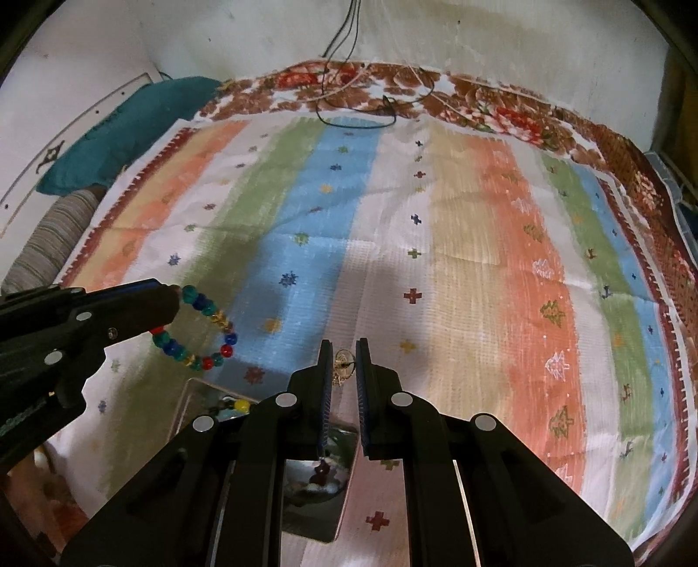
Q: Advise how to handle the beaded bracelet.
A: Grip it gently and avoid pulling hard, so that the string doesn't snap and scatter the beads.
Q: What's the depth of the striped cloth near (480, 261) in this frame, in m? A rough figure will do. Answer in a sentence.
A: The striped cloth near (480, 261) sits about 0.30 meters away.
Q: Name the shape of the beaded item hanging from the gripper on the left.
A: A ring or loop
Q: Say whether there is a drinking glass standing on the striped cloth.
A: No, there isn't
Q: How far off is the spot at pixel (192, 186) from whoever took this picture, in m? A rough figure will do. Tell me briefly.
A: 0.43 meters or so.
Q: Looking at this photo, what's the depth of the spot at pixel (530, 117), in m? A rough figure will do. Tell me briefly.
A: 0.52 meters or so.
